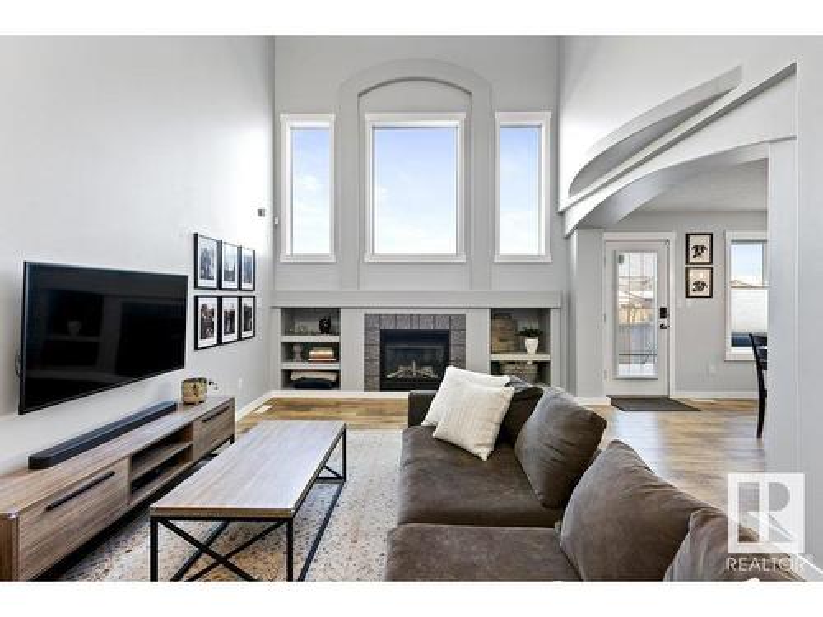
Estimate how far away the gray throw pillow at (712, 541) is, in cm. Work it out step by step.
Edge pixels: (663, 579), (803, 579)
Real span ≈ 28.1 cm
Span in pixels = 803 − 663 = 140 px
Focal length ≈ 450 px
Depth = focal length × real span / span in pixels = 450 × 28.1 / 140 = 90.3 cm
